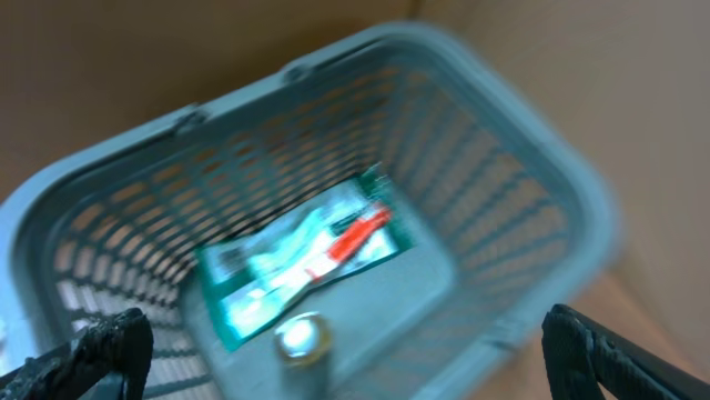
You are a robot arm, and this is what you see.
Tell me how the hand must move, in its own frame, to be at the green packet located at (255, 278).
Left 130 mm, then down 222 mm, then forward 301 mm.
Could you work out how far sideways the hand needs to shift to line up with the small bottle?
Left 57 mm.
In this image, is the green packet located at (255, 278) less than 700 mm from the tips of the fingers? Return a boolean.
True
